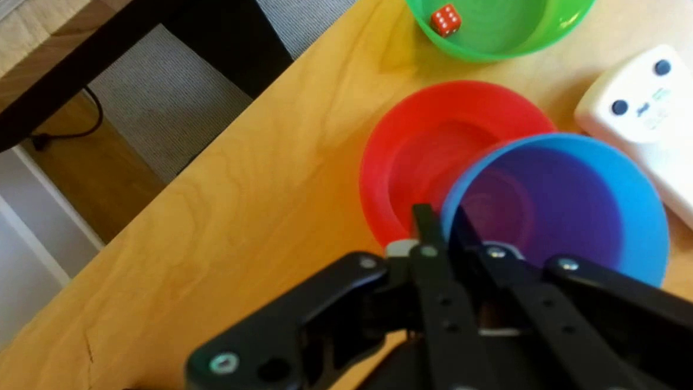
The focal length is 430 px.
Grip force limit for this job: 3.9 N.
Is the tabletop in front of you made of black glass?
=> No, it's light-coloured wood.
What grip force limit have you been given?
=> 3.9 N
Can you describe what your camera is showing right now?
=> Your black gripper is holding a blue cup with a purple interior above a wooden table, with a red dish, a green bowl containing a red die, and a white device with dark round buttons nearby.
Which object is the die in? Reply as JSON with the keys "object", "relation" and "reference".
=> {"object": "die", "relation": "in", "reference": "green bowl"}
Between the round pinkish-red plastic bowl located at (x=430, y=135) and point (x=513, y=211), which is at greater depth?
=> I think the round pinkish-red plastic bowl located at (x=430, y=135).
